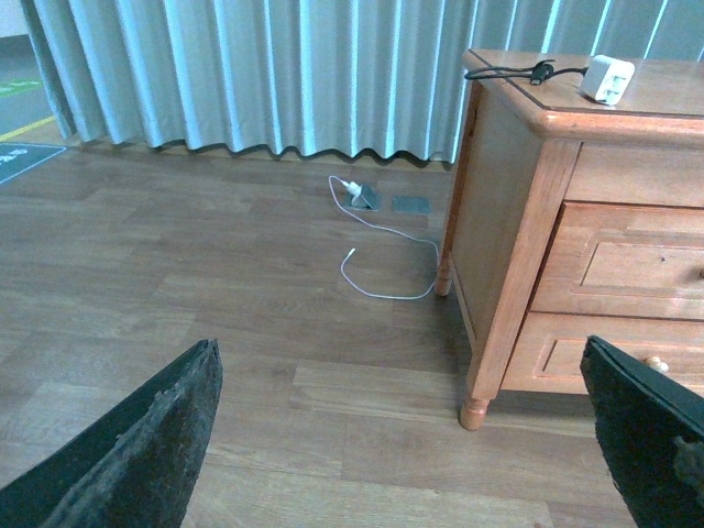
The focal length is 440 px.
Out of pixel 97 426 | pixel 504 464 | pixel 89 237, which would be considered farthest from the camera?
pixel 89 237

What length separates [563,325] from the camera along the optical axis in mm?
538

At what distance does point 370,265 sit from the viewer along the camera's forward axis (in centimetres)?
112.6

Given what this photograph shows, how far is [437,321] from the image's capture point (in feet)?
3.133

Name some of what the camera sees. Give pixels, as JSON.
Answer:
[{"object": "white cable", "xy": [391, 297]}]

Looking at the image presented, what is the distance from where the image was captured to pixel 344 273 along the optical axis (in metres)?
1.093

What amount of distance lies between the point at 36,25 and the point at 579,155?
1.811 meters

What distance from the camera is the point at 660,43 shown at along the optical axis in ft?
4.418

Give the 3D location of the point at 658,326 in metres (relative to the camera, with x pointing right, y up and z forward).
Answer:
(0.379, -0.069, 0.538)

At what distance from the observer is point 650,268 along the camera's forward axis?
0.489 meters

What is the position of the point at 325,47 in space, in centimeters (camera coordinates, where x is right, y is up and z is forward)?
(-9.3, 77.8, 152.6)

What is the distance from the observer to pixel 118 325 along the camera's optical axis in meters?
0.907

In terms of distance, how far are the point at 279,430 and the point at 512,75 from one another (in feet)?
2.021

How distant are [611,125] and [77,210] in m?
1.390

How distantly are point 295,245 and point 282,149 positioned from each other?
0.686 metres

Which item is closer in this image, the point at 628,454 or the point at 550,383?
the point at 628,454

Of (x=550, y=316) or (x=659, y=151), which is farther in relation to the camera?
(x=550, y=316)

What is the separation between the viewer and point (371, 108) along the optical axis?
5.356 feet
